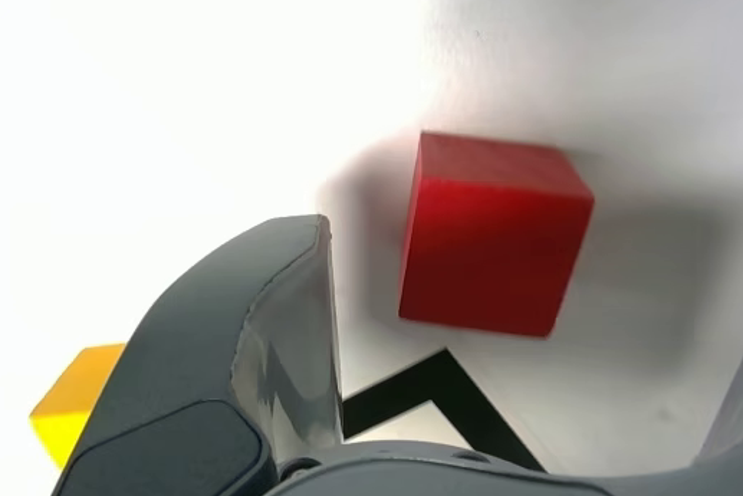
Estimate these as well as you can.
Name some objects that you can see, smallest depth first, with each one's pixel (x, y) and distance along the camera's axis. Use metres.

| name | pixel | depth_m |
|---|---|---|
| red cube | [496, 229] | 0.132 |
| yellow cube | [59, 420] | 0.185 |

